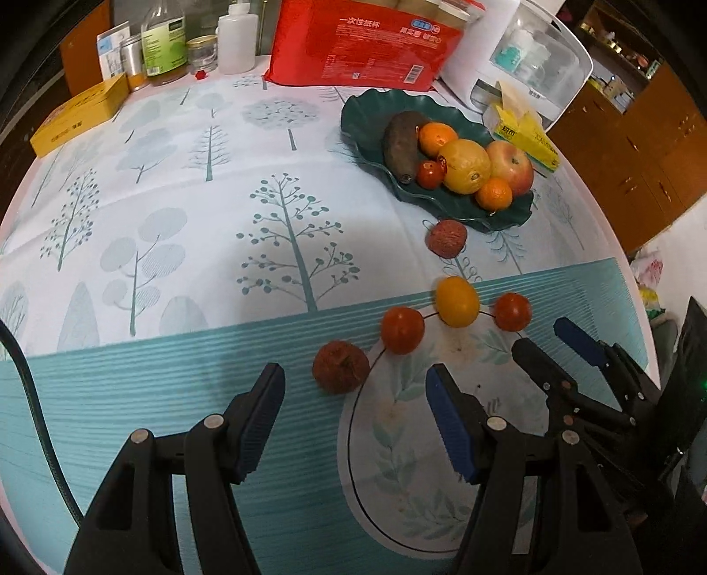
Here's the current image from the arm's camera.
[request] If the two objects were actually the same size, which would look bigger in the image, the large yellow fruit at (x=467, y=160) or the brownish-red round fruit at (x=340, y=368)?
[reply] the brownish-red round fruit
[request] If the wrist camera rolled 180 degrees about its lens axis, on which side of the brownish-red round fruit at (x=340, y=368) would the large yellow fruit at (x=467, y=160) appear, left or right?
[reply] left
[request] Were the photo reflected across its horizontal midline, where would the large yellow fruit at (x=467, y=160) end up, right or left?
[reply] right
